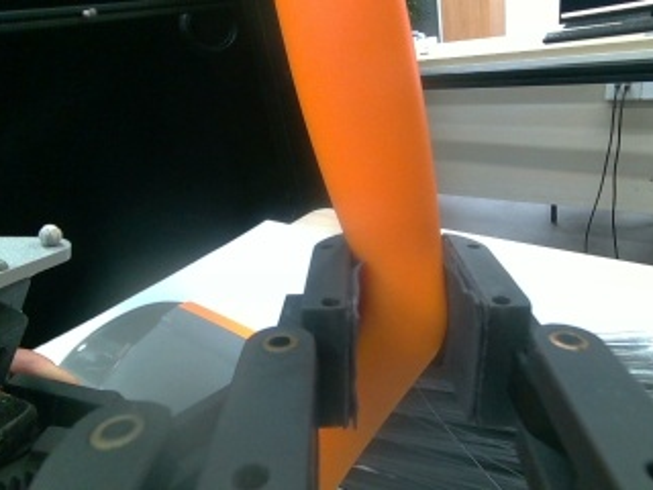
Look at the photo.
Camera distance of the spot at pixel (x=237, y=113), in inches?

57.3 inches.

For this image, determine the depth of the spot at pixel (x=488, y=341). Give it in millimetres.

73 millimetres.

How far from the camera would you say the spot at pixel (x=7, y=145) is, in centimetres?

101.8 centimetres.

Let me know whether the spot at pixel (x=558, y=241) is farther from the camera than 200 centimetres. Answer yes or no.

No.

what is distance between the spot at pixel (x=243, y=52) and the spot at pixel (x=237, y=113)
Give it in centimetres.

19.3 centimetres.

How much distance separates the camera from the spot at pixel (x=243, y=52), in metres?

1.431 metres.

